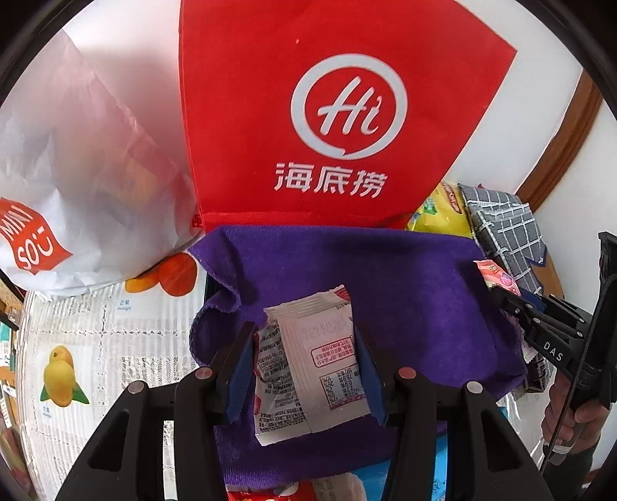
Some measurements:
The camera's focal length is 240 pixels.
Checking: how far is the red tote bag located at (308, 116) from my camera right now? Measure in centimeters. 13.4cm.
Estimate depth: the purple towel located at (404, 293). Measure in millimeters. 238mm.
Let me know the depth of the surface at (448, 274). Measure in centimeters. 26.1cm.
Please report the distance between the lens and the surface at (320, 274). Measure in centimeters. 23.2cm.
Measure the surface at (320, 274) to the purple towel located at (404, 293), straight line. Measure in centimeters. 9.4cm.
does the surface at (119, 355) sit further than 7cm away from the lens Yes.
